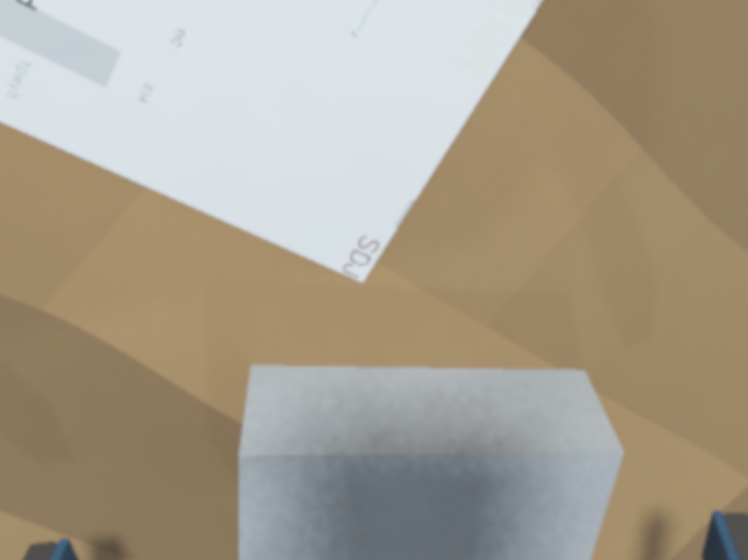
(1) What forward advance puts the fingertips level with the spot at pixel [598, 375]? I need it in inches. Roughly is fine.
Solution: It's 1 inch.
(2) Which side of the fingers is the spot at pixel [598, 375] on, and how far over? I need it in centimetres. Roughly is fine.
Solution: I'd say 3 centimetres to the right.
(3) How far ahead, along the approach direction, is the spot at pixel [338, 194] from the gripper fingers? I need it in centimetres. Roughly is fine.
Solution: The spot at pixel [338, 194]: 2 centimetres.
